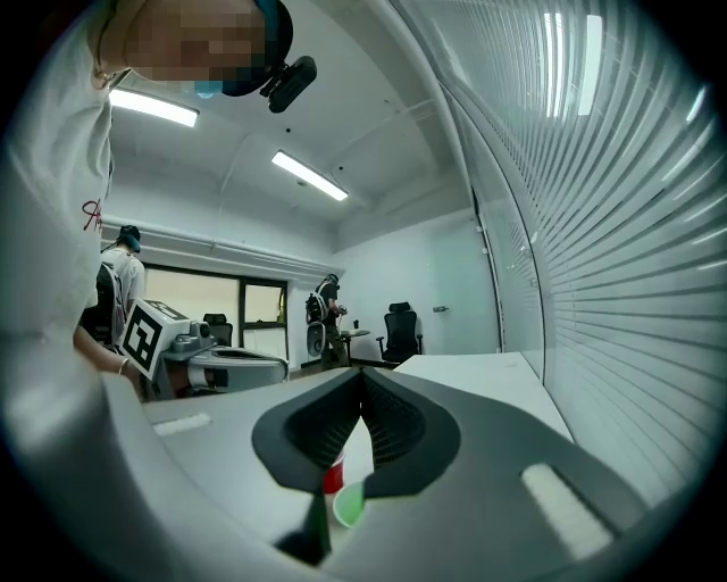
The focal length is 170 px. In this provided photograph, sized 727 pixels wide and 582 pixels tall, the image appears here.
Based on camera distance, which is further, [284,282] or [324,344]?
[284,282]

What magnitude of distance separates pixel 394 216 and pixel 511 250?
2.87 m

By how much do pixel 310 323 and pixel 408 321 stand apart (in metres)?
1.50

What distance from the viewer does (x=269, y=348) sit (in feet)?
9.96

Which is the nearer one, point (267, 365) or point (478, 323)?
point (267, 365)

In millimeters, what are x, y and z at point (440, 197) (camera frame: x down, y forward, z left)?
(-1639, 2788, -1296)

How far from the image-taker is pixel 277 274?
3167mm

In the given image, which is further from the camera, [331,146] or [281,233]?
[281,233]

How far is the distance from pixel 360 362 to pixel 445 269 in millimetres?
2420

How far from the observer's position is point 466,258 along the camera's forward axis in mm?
2448

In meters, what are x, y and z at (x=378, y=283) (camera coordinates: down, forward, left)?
(-0.085, 3.352, -0.205)

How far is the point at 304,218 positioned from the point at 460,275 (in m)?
3.43

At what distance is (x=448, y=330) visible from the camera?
2.51 metres

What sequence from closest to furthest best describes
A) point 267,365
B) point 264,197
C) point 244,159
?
1. point 267,365
2. point 244,159
3. point 264,197

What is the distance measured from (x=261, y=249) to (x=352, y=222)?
2.25m

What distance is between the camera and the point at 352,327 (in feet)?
11.91

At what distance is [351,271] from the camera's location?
3.82 m

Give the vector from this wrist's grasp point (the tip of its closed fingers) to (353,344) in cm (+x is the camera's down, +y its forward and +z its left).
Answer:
(116.4, 346.9, 30.1)

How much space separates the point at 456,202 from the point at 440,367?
2.85 meters

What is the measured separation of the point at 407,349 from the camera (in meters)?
2.53

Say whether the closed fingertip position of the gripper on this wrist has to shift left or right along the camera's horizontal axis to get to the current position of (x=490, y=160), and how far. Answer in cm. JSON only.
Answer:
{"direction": "right", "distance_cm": 59.8}

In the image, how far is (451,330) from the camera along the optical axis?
8.143 ft

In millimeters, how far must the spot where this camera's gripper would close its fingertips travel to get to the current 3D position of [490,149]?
928

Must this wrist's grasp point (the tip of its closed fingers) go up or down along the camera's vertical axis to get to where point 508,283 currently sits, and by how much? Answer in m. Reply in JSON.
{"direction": "up", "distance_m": 0.082}

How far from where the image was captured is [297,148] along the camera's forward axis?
2092 mm

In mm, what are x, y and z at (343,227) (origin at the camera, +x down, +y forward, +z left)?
(-1498, 4159, 615)

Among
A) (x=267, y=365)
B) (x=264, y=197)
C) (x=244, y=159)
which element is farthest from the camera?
(x=264, y=197)
